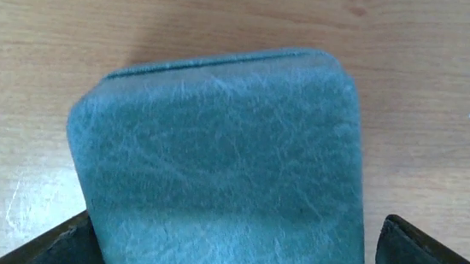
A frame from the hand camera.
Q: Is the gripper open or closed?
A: The gripper is open, with its tips spread apart.
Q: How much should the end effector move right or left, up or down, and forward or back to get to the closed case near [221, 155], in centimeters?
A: left 0.5, up 3.1 and back 0.9
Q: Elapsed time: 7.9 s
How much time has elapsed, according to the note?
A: The elapsed time is 7.9 s.
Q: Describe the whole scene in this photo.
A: A blue object with a mottled, slightly worn-looking surface and rounded corners fills much of the view. It is over a wooden surface with visible grain, and part of that surface is brightly lit on the left. Dark gripper tips show at the lower left and lower right edges.
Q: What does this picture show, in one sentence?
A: It shows a close-up of a blue, rounded-corner object resembling a case, between two dark gripper tips above a wooden surface.
